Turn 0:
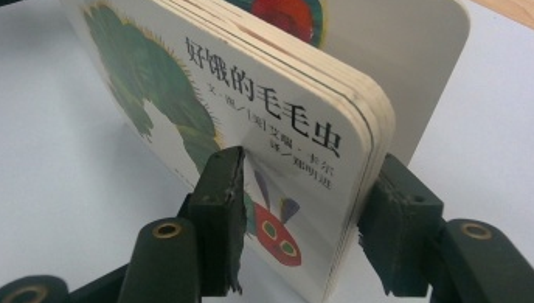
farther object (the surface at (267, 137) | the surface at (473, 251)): the surface at (267, 137)
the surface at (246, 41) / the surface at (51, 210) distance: 18.6 cm
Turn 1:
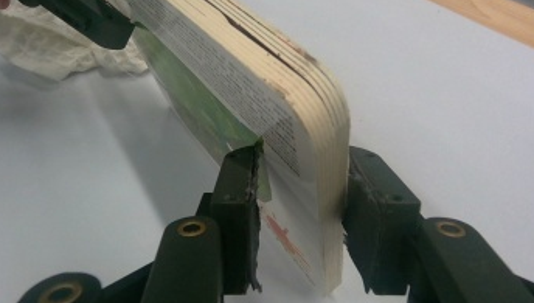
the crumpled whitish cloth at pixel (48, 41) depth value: 28.3 cm
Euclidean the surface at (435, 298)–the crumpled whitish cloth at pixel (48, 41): 32.9 cm
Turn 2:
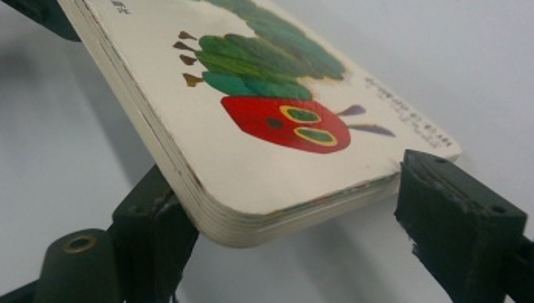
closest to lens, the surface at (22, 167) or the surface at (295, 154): the surface at (295, 154)
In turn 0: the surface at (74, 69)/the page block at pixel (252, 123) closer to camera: the page block at pixel (252, 123)
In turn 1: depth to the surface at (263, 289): 17.1 cm
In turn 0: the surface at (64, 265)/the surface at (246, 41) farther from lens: the surface at (64, 265)
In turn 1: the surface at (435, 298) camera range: 6.4 cm
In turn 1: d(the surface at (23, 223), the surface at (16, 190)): 2.9 cm
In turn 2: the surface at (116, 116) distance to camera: 20.4 cm
